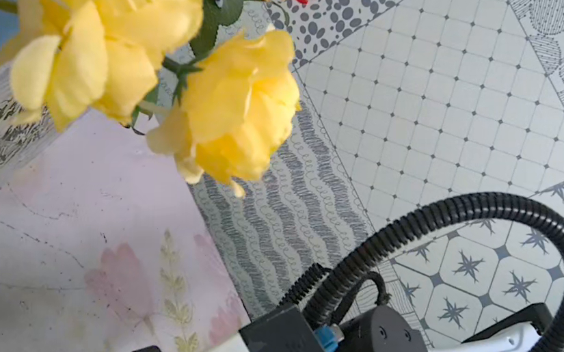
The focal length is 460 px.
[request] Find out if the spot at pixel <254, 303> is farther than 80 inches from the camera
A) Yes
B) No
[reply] B
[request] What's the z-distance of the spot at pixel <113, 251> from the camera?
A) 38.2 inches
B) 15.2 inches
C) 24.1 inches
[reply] C
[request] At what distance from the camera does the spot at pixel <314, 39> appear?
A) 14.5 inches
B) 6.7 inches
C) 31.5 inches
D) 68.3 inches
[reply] C
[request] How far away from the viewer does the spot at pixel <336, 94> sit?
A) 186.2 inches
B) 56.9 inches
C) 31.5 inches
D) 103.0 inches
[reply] C
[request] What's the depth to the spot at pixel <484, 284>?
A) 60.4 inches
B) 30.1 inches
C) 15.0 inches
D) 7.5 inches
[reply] B
